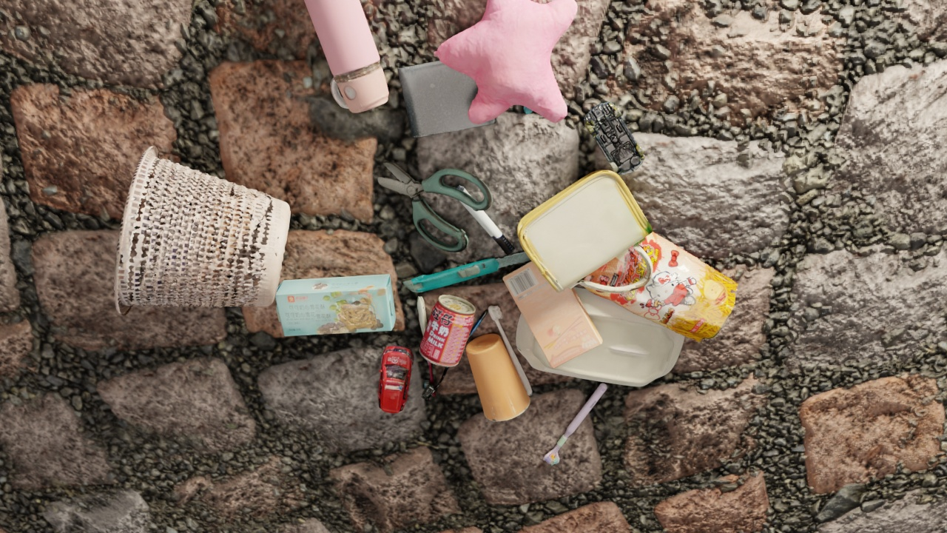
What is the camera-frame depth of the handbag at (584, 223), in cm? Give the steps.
Edge pixels: (530, 260), (632, 195)
Real size across the line of sight ≈ 17.2 cm
Size in the image = √((632 − 530)² + (260 − 195)²) = 121 px
Focal length ≈ 680 px
Depth = focal length × real size / size in the image = 680 × 17.2 / 121 = 96.7 cm
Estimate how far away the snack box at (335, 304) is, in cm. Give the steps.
Edge pixels: (276, 309), (393, 301)
Real size across the line of sight ≈ 17.9 cm
Size in the image = √((393 − 276)² + (309 − 301)²) = 117 px
Depth = focal length × real size / size in the image = 680 × 17.9 / 117 = 104.0 cm
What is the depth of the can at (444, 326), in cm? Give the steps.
Edge pixels: (459, 297), (434, 364)
Real size across the line of sight ≈ 11.0 cm
Size in the image = √((459 − 434)² + (364 − 297)²) = 72 px
Depth = focal length × real size / size in the image = 680 × 11.0 / 72 = 103.9 cm
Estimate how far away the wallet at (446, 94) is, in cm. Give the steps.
Edge pixels: (405, 103), (477, 87)
Real size across the line of sight ≈ 10.0 cm
Size in the image = √((477 − 405)² + (103 − 87)²) = 74 px
Depth = focal length × real size / size in the image = 680 × 10.0 / 74 = 91.9 cm
